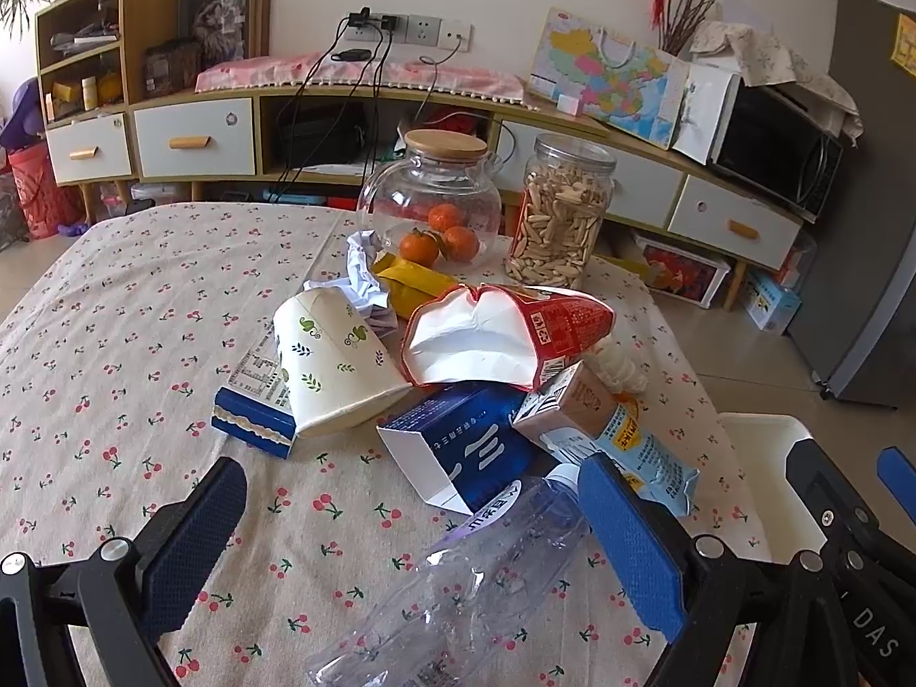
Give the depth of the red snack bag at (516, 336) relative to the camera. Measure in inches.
About 8.7 inches
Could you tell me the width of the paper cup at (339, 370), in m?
About 0.061 meters
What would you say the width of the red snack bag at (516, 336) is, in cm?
About 5.3 centimeters
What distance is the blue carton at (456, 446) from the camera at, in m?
About 0.217 meters
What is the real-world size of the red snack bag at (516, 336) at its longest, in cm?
About 12.1 centimeters
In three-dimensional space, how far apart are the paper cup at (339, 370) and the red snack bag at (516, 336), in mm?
About 102 millimeters
